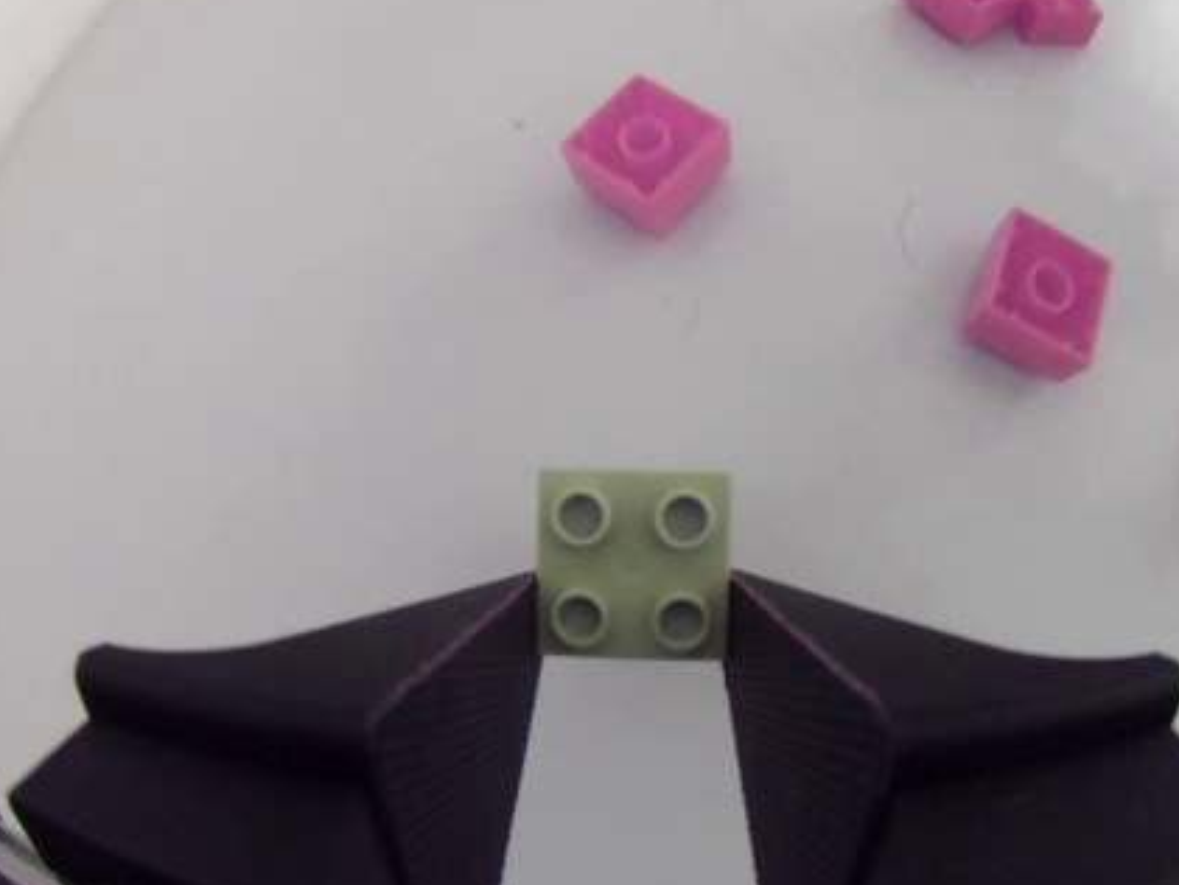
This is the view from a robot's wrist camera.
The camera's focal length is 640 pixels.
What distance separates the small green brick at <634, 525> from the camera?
10.1 cm
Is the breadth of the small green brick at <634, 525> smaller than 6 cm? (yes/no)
Yes
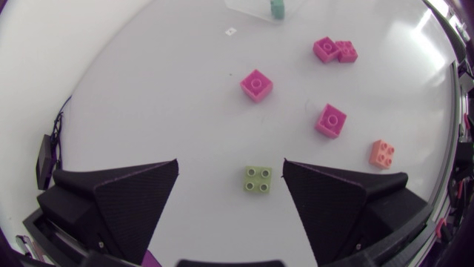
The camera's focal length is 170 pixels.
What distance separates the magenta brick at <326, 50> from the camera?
20.6 cm
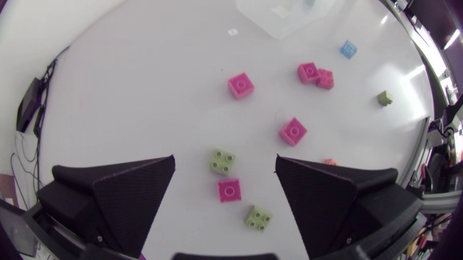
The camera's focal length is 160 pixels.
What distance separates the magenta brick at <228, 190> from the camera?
21.2 cm
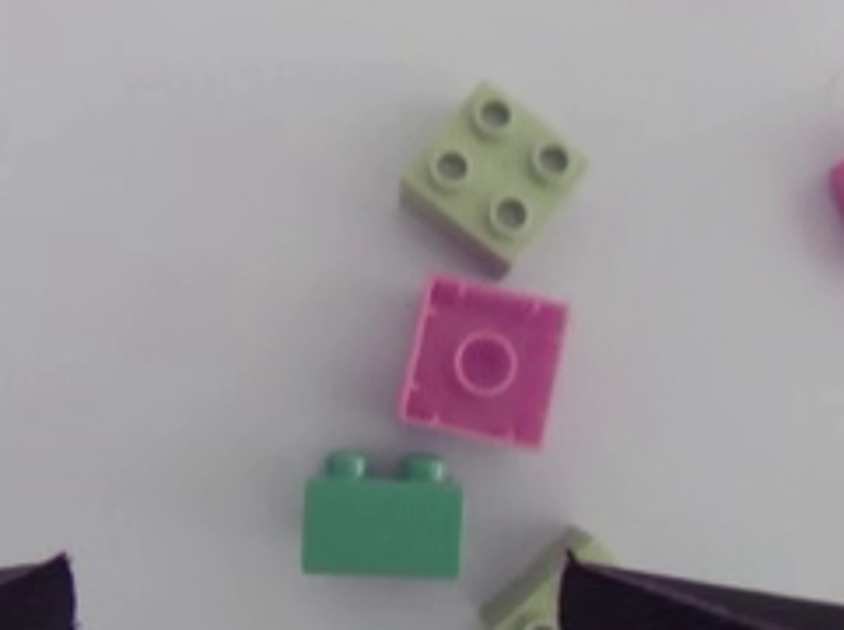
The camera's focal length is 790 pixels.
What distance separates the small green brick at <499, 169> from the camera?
16.5 cm
